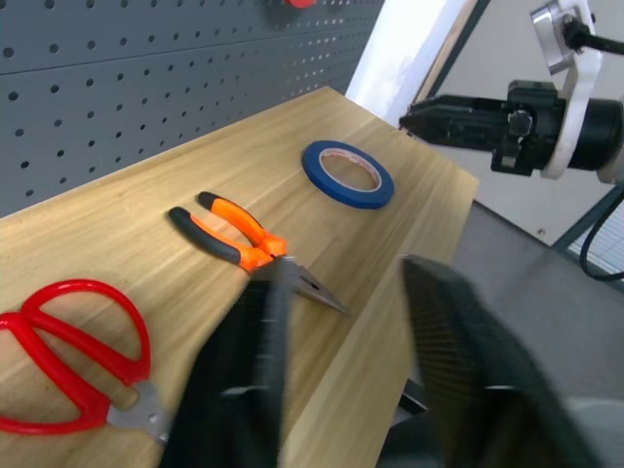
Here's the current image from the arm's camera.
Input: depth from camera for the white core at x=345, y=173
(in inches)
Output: About 18.2 inches.
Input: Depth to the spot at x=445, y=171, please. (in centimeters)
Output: Close to 58.7 centimeters.
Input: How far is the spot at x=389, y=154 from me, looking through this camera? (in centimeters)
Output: 54.8 centimeters, roughly.
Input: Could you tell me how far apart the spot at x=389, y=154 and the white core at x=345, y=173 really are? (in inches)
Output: Looks like 4.7 inches.
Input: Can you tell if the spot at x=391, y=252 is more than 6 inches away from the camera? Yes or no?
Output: Yes.
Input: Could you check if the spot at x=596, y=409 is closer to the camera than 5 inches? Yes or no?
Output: No.
